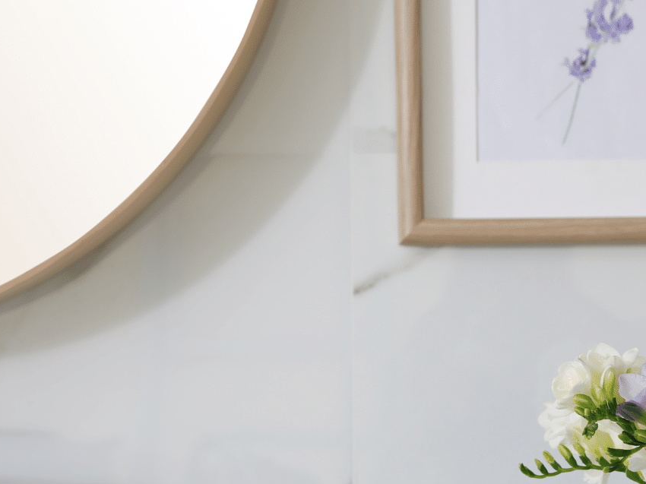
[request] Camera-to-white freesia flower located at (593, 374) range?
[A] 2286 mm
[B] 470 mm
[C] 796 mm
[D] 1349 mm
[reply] C
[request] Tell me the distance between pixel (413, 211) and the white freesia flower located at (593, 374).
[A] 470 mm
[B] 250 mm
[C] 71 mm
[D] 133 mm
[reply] B
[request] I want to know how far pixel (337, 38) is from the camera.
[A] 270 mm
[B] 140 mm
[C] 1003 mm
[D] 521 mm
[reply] C
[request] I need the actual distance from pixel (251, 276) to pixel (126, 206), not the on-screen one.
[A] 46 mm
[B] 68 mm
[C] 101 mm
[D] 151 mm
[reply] C
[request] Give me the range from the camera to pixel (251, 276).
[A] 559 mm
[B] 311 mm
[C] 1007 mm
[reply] C
